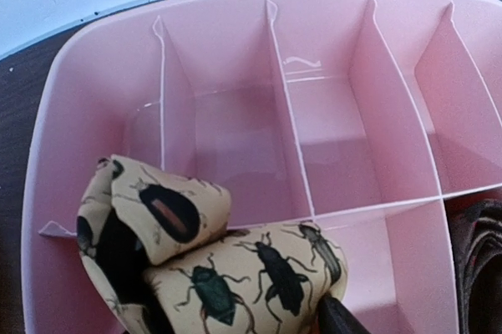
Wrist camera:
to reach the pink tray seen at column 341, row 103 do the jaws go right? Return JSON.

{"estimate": true}

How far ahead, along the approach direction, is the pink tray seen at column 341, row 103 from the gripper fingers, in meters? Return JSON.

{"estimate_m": 0.13}

